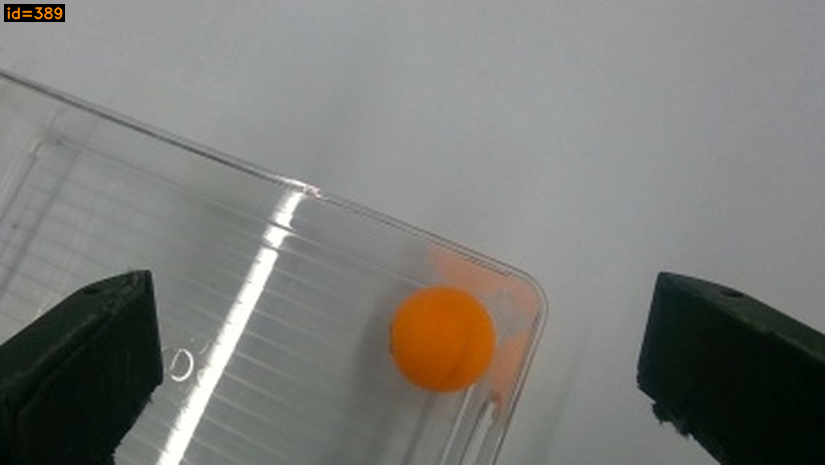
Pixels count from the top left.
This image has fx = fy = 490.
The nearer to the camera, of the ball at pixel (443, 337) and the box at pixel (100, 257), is the ball.
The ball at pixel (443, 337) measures 4 cm across.
